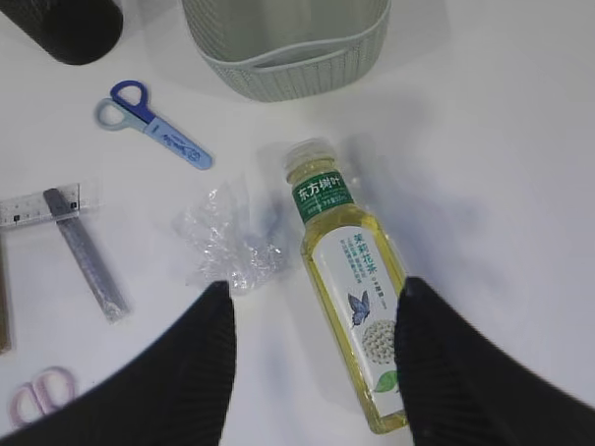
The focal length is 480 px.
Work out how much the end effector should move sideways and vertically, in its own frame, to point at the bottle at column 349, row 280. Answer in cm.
2.7 cm right, then 11.0 cm down
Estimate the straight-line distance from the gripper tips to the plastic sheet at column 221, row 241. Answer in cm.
about 28.7 cm
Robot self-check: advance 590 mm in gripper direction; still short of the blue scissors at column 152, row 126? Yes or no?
no
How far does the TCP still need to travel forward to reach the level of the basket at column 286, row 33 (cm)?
about 36.3 cm
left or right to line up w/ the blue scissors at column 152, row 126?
left
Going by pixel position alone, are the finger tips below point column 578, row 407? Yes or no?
no
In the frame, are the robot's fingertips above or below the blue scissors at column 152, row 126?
below
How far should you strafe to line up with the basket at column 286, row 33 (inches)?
0.6 in left
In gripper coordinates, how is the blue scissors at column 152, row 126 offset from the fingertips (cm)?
13.4 cm left, then 5.0 cm down, then 31.7 cm forward
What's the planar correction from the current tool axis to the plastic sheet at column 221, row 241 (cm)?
7.0 cm left, then 12.8 cm down
